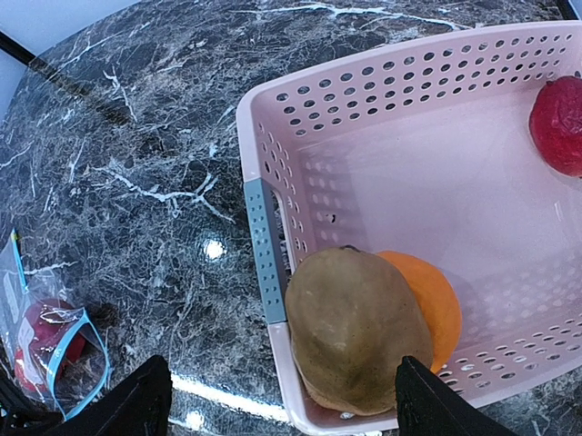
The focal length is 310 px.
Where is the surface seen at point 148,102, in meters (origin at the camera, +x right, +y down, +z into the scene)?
(-0.165, -0.143, 0.341)

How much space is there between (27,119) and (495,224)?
2.536 ft

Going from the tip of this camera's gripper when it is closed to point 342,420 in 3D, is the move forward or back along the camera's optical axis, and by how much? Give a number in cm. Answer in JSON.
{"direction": "forward", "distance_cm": 4.0}

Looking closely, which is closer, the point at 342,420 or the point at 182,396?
the point at 342,420

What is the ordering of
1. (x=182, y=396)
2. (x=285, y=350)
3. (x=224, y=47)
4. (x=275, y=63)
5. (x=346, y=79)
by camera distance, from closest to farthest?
(x=285, y=350)
(x=346, y=79)
(x=182, y=396)
(x=275, y=63)
(x=224, y=47)

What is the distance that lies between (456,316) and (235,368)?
0.176m

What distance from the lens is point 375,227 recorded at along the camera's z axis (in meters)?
0.226

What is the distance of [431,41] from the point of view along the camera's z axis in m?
0.162

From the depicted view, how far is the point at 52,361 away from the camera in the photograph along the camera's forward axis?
21.5 centimetres

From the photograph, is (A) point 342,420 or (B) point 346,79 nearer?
(A) point 342,420

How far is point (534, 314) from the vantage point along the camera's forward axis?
0.172 metres

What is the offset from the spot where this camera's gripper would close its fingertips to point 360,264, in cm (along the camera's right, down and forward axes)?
(3.0, -3.4, 2.6)

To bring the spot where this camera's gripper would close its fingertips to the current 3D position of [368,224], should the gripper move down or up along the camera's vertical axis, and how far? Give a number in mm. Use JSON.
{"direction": "up", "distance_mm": 47}

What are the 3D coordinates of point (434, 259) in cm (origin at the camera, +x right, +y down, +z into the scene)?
(11.0, 2.9, 20.7)

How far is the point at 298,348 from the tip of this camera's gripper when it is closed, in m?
0.035

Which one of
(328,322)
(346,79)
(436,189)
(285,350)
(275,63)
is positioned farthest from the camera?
(275,63)

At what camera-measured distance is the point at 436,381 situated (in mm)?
73

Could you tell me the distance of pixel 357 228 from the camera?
0.230 metres

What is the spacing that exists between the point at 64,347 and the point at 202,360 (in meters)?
0.135

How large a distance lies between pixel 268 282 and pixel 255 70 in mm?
237

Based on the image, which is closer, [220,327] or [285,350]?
[285,350]

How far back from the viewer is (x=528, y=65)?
0.177 meters

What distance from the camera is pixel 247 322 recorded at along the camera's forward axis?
242 millimetres

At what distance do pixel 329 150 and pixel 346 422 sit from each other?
0.198m

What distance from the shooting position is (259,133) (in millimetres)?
191

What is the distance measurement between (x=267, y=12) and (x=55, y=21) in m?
0.573

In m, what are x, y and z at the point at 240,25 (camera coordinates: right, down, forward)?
(-0.051, -0.234, 0.327)
